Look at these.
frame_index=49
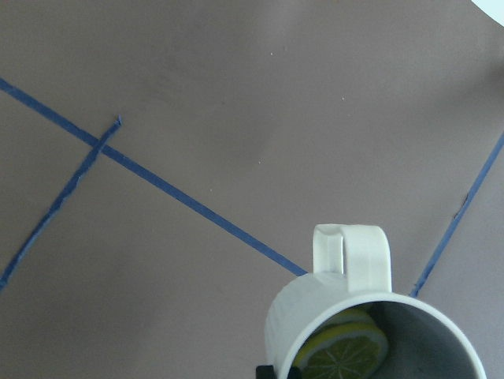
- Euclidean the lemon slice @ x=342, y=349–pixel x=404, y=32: 38cm
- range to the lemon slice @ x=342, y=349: 20cm
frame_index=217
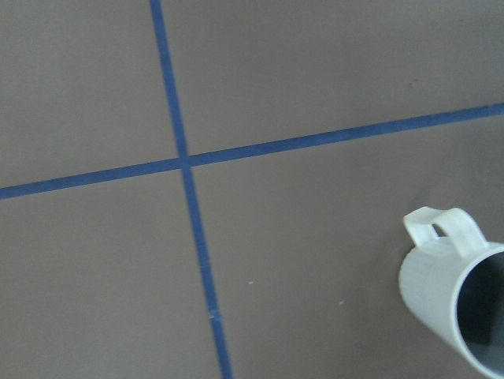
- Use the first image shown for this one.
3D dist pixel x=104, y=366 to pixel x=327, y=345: 29cm
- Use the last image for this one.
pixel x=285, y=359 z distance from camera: 31cm
